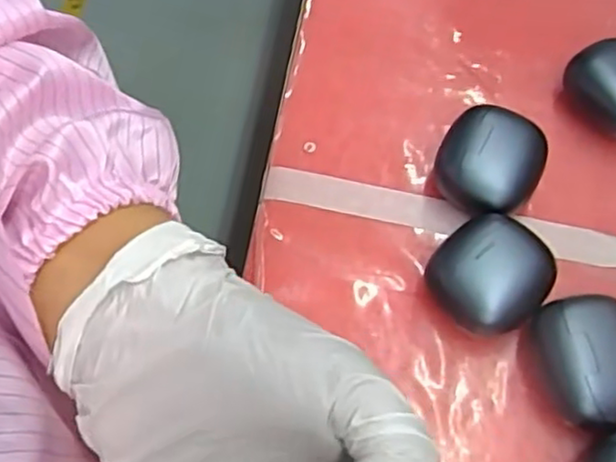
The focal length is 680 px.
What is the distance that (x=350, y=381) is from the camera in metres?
0.18

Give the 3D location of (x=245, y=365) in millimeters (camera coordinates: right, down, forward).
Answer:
(-16, 36, 182)

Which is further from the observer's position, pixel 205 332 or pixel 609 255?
pixel 609 255

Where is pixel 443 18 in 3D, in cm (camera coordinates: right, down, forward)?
(8.2, -12.8, 40.8)

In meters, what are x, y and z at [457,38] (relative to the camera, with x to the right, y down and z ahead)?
(0.089, -0.114, 0.401)

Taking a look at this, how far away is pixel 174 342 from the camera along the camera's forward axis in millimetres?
187

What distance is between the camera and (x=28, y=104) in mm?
238

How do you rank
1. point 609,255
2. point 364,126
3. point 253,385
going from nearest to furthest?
point 253,385 < point 609,255 < point 364,126

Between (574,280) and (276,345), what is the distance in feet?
0.67

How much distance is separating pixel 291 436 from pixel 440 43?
0.28 metres

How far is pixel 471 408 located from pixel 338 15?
0.24m

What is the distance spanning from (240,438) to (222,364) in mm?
22

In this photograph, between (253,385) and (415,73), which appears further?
(415,73)

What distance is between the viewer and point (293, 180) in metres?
0.36

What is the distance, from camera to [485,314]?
0.30 m

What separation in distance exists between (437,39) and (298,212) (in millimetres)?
141

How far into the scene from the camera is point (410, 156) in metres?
0.36

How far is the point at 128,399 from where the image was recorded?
192mm

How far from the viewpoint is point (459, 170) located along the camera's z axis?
331 mm

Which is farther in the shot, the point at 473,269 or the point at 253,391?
the point at 473,269

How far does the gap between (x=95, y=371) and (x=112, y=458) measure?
26 mm

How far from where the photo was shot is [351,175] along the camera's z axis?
35.9cm

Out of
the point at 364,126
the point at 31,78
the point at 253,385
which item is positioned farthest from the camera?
the point at 364,126
